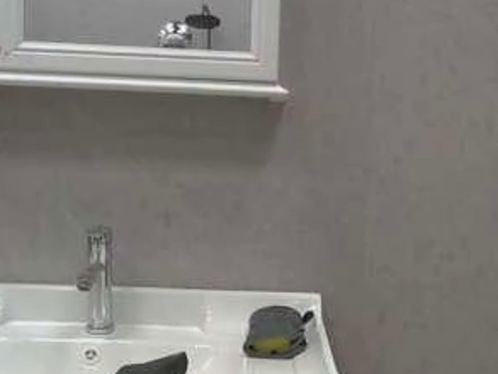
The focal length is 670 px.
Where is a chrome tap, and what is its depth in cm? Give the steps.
Position in the image: (96, 277)
Endpoints: (93, 228), (97, 334)
Size in pixels = sqrt((97 - 93)^2 + (334 - 228)^2) = 106 px
Actual size ≈ 19.3 cm
Depth = focal length * actual size / size in pixels = 670 * 19.3 / 106 = 122.0 cm
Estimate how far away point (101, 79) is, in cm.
112.5
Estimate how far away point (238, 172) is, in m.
1.267
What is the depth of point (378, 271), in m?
1.308
